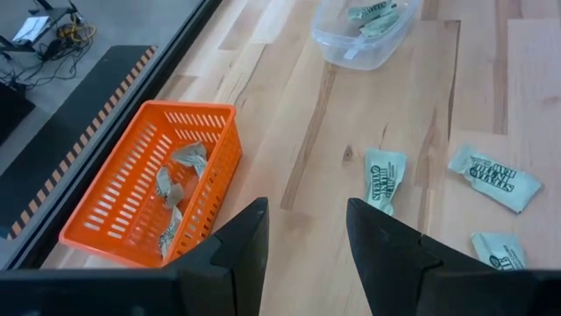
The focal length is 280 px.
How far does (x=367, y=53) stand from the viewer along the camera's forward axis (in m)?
0.303

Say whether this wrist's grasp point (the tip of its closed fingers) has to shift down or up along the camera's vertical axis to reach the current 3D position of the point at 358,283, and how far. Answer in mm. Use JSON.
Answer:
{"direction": "down", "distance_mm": 73}

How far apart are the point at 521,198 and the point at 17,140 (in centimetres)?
257.5

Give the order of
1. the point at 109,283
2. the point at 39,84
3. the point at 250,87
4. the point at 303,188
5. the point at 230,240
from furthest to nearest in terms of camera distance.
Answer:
1. the point at 39,84
2. the point at 250,87
3. the point at 303,188
4. the point at 230,240
5. the point at 109,283

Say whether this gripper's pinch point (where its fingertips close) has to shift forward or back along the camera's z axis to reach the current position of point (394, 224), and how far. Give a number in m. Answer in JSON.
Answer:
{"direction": "back", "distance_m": 0.028}

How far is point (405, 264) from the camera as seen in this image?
65 millimetres

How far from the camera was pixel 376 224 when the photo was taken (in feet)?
0.265

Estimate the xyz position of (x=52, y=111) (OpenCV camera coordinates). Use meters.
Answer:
(-1.606, -0.345, 1.953)

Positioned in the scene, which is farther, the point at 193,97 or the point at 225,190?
the point at 193,97

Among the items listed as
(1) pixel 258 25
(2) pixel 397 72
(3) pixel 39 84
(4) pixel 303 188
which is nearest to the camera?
(4) pixel 303 188

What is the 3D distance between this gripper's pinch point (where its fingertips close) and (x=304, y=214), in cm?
14.3

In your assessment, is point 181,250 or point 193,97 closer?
point 181,250

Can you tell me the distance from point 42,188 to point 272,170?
187.1 centimetres

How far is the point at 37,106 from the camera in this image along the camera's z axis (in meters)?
2.022

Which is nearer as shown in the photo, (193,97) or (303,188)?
(303,188)

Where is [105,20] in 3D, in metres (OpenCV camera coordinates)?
(-1.548, -1.220, 2.450)

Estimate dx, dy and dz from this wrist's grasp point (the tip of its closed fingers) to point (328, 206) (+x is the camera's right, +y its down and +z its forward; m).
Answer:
(0.029, 0.021, 0.138)

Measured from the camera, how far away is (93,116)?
1.791 meters

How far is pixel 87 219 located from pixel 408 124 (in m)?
0.304

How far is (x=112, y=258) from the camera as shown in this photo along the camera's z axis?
0.208 metres

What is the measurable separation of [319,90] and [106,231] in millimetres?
257

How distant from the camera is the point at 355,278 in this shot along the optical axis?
213mm

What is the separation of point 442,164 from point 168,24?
239.2 cm

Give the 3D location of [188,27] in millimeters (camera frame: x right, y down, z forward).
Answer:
(-144, -201, 428)

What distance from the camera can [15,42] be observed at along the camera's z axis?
232.5 cm

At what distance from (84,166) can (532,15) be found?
0.519m

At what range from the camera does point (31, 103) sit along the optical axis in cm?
203.1
